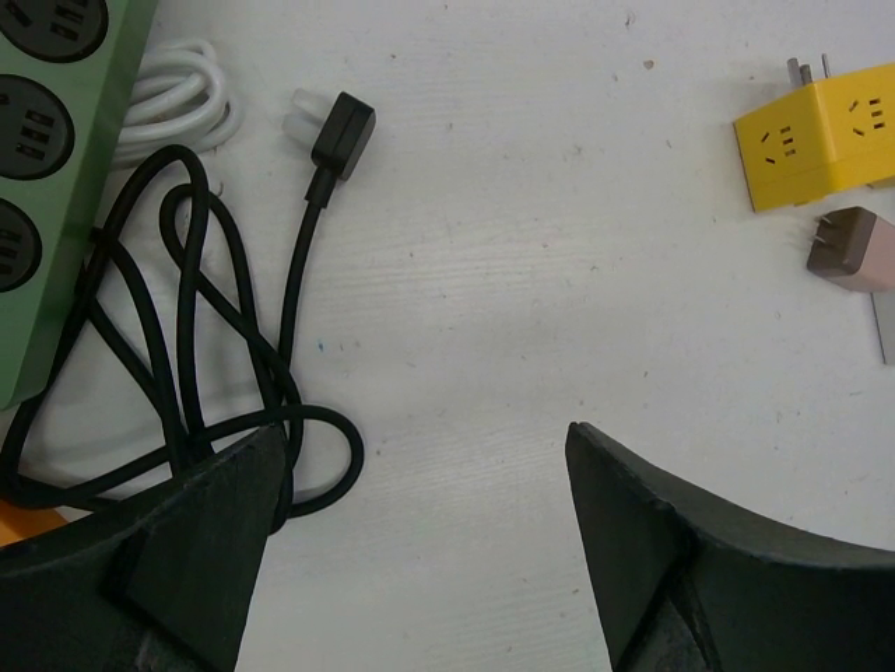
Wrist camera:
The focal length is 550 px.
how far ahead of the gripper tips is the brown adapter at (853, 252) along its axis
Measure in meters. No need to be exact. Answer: Approx. 0.17 m.
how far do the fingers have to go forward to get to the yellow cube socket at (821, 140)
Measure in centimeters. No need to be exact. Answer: Roughly 18 cm ahead of the tips.
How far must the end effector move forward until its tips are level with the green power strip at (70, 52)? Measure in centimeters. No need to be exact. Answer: The green power strip at (70, 52): 13 cm.
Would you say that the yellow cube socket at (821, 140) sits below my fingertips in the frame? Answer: No.
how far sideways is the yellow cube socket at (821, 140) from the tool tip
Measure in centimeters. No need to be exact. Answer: I'd say 20 cm right.
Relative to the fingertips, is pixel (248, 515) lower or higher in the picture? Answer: In the picture, pixel (248, 515) appears lower than the fingertips.
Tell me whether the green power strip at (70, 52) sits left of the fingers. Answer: yes
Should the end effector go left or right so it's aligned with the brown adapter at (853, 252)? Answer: Right.
